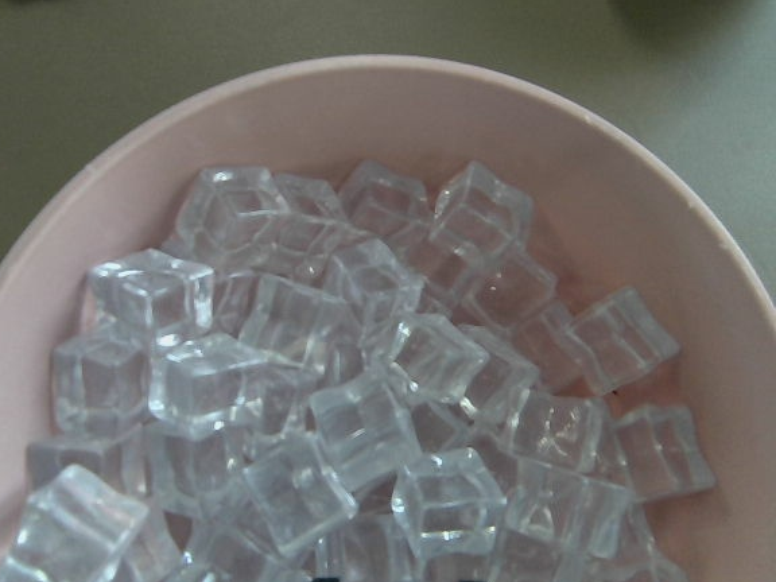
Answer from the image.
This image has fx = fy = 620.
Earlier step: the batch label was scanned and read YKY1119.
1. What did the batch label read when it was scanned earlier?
The batch label read YKY1119.
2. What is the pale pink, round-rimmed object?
A bowl
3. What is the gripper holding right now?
No gripper can be clearly seen in the photo, and nothing appears to be held.
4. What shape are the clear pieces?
They are roughly cube-shaped.
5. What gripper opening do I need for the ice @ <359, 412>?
2.6 cm
